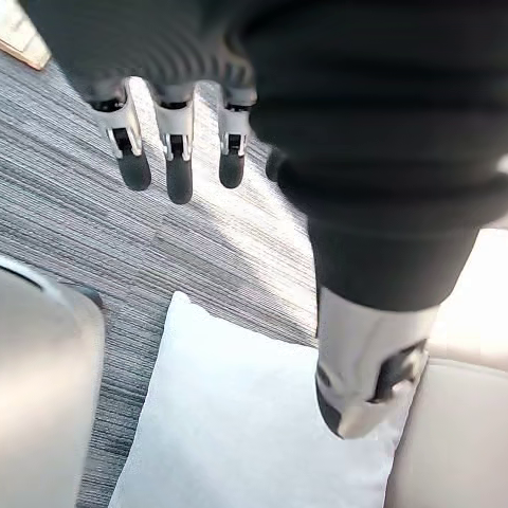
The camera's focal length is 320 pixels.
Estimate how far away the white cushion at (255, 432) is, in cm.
41.5
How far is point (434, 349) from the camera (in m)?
0.431
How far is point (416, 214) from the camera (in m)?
0.053
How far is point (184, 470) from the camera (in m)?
0.404
